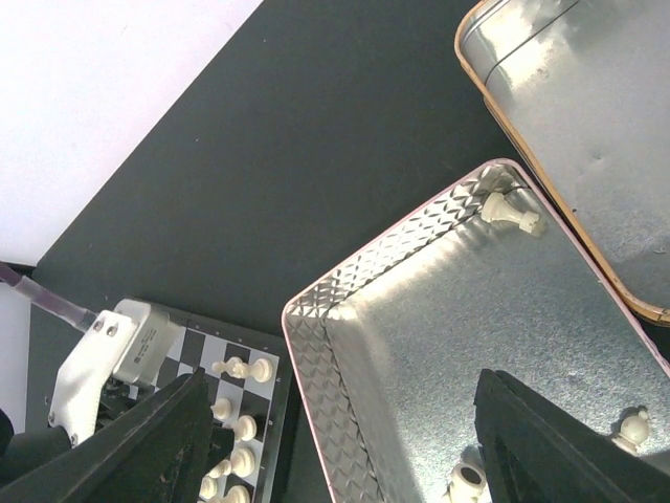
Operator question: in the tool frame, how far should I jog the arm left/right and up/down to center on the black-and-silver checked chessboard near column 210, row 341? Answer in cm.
You'd move 11.4cm left and 15.8cm down.
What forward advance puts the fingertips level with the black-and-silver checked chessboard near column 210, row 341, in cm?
Roughly 22.0cm.
